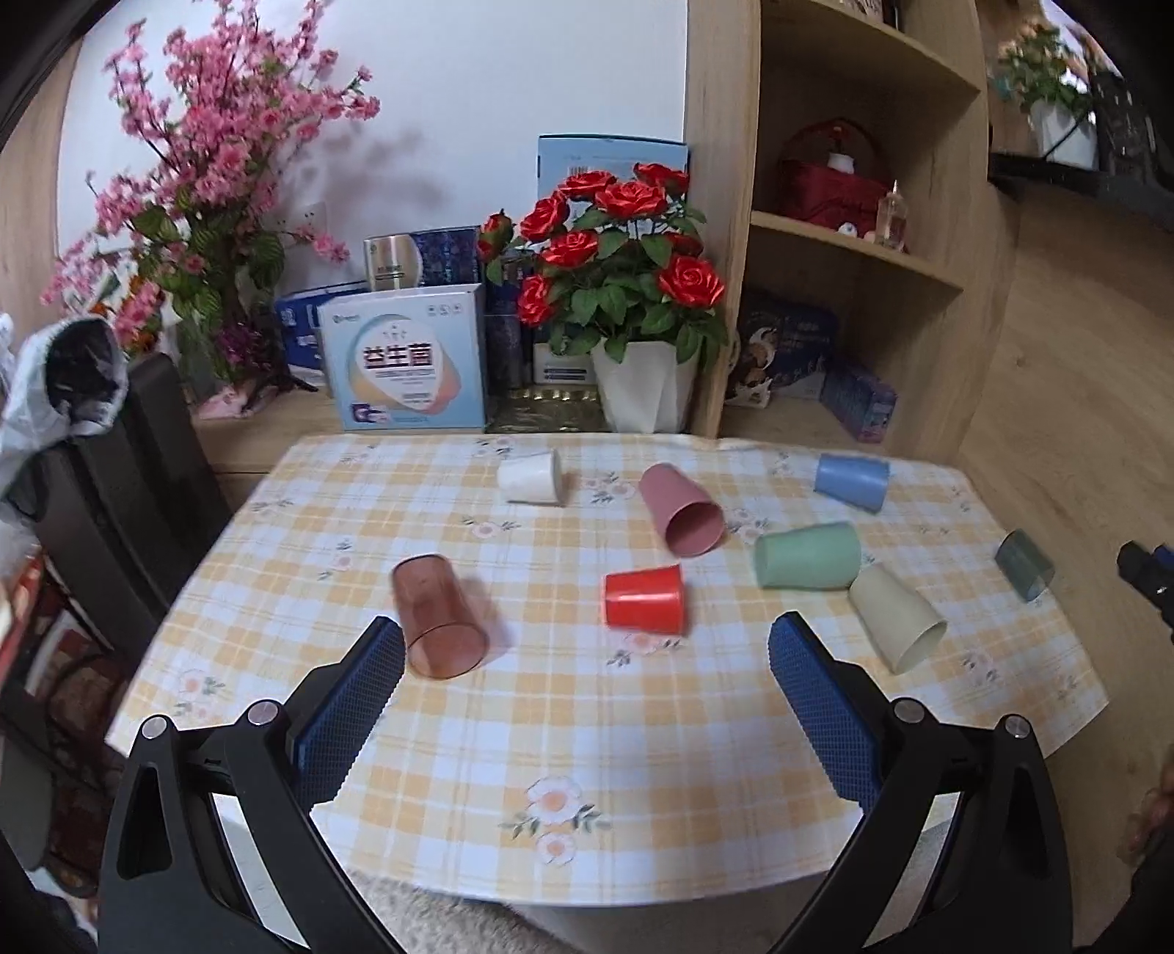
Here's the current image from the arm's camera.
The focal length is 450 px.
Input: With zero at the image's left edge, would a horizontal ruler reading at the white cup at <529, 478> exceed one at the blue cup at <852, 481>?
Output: No.
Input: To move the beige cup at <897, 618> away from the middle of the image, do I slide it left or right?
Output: Right.
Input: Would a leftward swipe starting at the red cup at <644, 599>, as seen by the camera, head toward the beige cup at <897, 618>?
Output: No.
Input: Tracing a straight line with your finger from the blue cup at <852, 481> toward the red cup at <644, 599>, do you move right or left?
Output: Left.
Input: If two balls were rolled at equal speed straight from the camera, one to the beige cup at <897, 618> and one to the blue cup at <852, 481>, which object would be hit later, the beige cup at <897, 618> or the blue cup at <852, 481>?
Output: The blue cup.
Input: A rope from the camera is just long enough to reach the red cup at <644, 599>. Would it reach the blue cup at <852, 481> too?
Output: No.
